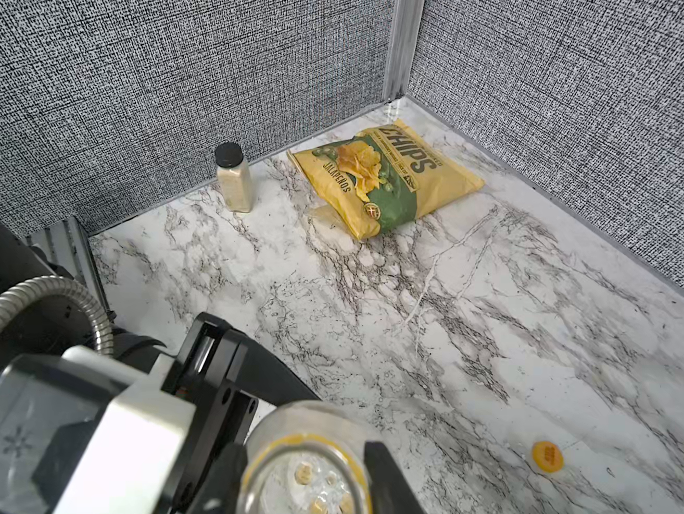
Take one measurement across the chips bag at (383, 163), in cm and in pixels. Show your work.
Real size ≈ 16.4 cm
Edges: (371, 128), (404, 223)
Size in the image = √((404 − 371)² + (223 − 128)²) = 101 px
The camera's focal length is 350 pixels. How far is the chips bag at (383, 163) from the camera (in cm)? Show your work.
Depth = focal length × real size / size in the image = 350 × 16.4 / 101 = 56.8 cm
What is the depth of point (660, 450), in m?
0.395
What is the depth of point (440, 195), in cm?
57.2
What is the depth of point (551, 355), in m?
0.458
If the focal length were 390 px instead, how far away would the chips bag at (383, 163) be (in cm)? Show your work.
Depth = focal length × real size / size in the image = 390 × 16.4 / 101 = 63.3 cm
